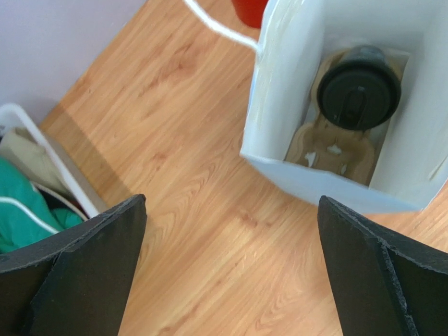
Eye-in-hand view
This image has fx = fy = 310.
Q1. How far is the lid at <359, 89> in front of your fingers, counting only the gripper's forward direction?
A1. 20.2 cm.

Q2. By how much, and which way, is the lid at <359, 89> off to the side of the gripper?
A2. Right: 13.8 cm.

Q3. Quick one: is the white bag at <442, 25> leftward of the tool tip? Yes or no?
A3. No.

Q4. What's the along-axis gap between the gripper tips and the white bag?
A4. 20.1 cm.

